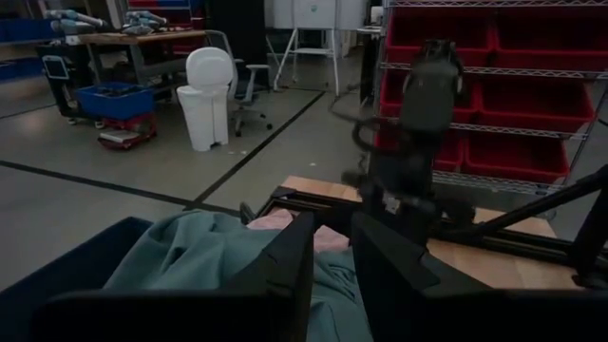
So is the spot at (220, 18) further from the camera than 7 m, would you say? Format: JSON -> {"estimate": false}
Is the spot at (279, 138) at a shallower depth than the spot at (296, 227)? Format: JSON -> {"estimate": false}
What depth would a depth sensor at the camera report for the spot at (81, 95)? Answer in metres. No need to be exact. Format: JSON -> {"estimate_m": 3.0}
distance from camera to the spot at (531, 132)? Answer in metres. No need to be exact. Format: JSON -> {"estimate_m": 1.9}
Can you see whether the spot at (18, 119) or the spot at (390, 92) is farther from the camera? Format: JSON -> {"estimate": "spot at (18, 119)"}
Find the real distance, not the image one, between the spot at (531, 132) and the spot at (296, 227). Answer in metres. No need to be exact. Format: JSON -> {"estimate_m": 2.3}
